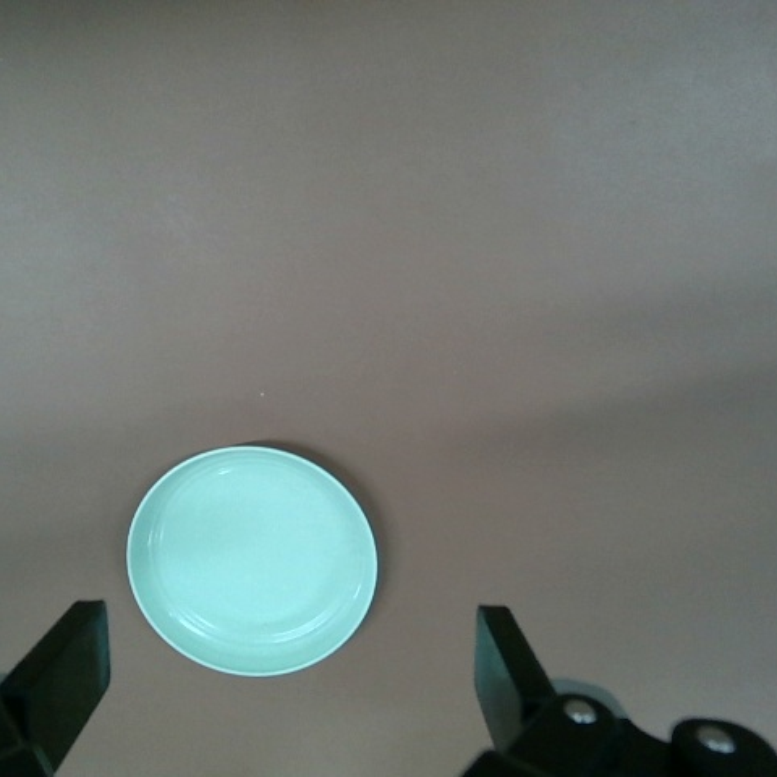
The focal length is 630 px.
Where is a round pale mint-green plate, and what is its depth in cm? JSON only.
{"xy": [254, 559], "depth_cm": 51.2}
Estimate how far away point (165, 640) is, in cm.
50.8
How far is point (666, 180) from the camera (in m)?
0.440
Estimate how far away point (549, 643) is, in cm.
52.2
